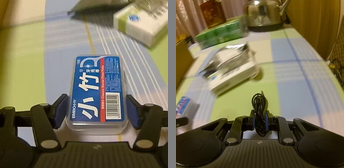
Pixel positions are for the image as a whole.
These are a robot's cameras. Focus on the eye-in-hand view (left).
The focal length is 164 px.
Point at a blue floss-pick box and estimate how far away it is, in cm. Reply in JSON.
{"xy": [97, 91], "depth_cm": 15.6}
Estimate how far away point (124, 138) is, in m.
0.157
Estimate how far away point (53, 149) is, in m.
0.061
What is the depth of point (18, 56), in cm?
22.8
